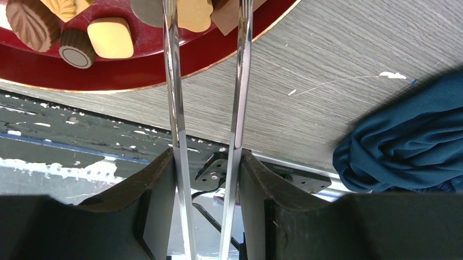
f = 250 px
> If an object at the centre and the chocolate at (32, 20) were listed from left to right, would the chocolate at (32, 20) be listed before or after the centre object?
Before.
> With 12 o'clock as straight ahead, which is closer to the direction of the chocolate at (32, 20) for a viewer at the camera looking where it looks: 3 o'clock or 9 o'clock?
9 o'clock.
